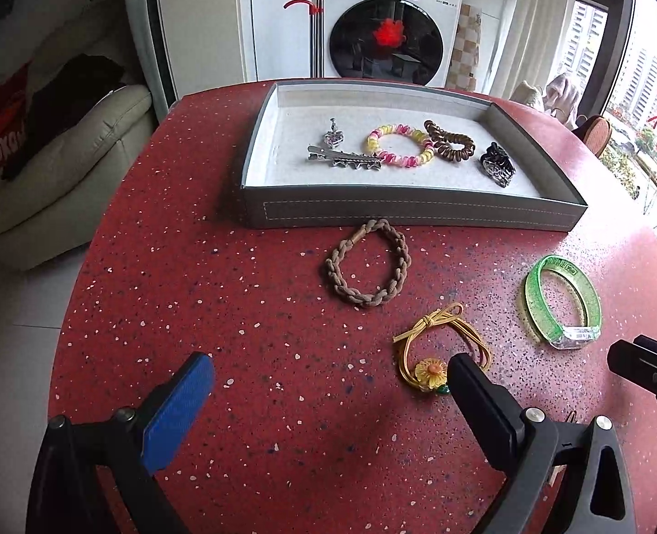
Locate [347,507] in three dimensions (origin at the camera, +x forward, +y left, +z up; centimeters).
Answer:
(9.4, -0.9, -11.0)

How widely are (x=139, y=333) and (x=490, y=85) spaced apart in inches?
65.07

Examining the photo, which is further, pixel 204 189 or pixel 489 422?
pixel 204 189

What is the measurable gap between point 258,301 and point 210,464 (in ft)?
0.311

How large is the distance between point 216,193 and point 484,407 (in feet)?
0.740

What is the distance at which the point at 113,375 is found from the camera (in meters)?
0.126

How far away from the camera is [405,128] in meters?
0.255

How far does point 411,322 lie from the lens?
15.0cm

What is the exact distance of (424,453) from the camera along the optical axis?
0.109m

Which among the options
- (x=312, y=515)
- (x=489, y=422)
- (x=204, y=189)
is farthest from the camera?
(x=204, y=189)

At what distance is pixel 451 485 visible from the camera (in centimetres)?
9.7

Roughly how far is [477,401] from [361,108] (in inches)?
12.85

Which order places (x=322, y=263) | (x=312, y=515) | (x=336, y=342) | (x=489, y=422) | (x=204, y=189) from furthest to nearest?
(x=204, y=189) > (x=322, y=263) > (x=336, y=342) > (x=312, y=515) > (x=489, y=422)

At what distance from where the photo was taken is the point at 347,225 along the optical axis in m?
0.187

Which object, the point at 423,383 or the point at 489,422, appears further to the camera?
the point at 423,383

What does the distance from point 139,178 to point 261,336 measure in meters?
0.223

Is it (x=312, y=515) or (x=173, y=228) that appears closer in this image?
(x=312, y=515)

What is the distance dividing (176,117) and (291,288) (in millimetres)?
333

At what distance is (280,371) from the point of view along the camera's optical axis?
13.4 cm

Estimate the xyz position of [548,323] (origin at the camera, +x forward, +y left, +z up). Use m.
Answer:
(0.135, -0.138, -0.035)

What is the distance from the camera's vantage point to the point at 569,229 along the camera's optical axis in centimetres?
19.4

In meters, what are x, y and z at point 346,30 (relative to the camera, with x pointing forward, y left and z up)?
(0.841, -0.069, 0.956)

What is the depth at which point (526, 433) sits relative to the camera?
0.183 feet
